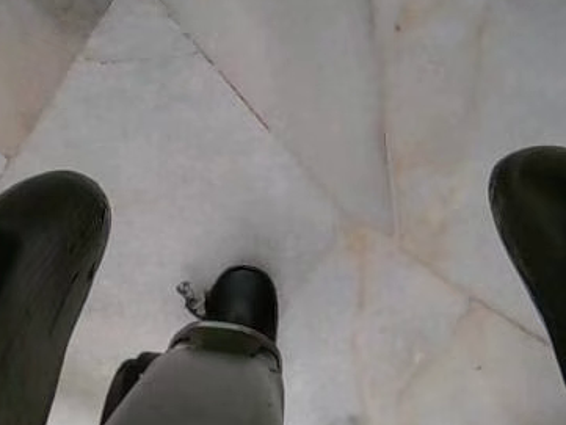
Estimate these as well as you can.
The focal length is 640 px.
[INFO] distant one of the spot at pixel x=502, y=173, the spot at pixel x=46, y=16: The spot at pixel x=46, y=16
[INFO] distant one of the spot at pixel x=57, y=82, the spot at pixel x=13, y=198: The spot at pixel x=57, y=82
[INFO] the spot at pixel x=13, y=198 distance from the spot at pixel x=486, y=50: 62.9 cm
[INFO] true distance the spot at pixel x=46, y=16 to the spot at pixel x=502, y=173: 61.9 cm
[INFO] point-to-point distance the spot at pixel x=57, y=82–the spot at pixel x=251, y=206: 23.5 cm
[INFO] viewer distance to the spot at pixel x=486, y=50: 64.8 cm
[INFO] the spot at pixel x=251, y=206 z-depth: 64.3 cm
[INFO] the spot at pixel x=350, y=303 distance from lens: 65.2 cm
